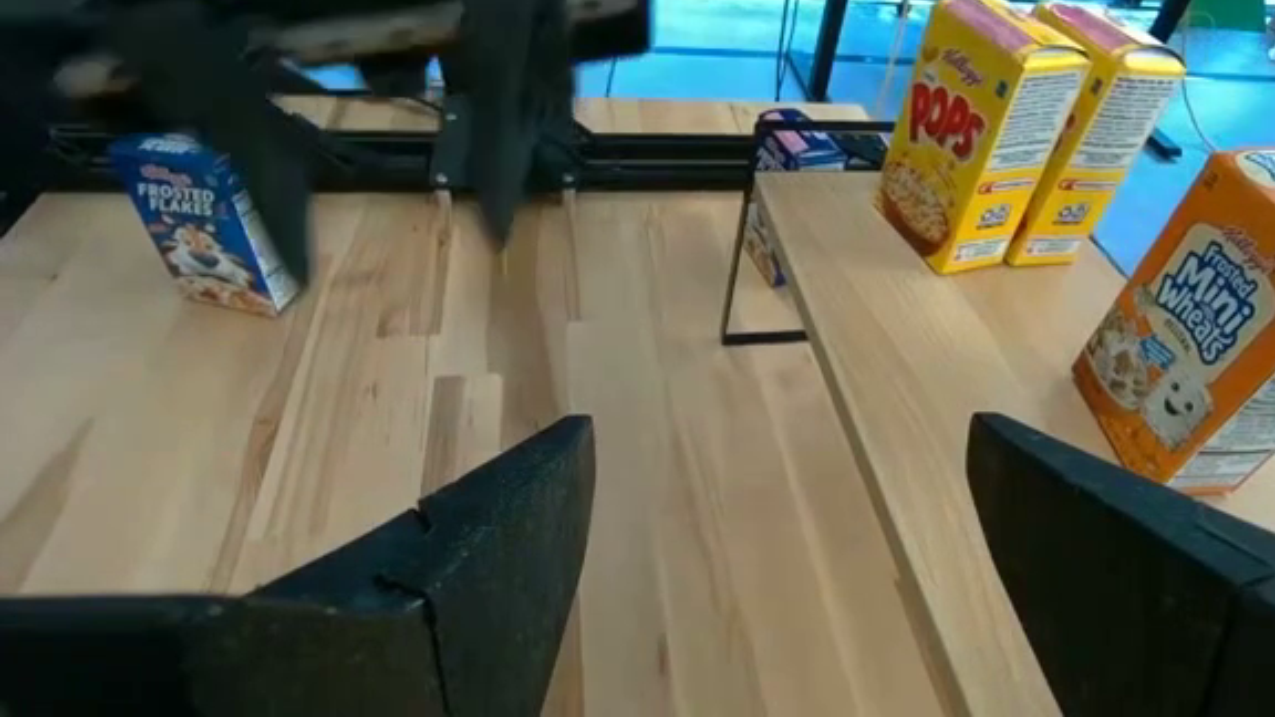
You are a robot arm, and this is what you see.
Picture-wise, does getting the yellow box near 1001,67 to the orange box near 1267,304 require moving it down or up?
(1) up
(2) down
2
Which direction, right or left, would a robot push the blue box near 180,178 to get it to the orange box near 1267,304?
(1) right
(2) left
1
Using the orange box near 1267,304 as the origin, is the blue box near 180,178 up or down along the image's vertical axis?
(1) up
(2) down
1
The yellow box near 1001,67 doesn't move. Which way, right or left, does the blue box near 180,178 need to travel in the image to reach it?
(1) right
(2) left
1
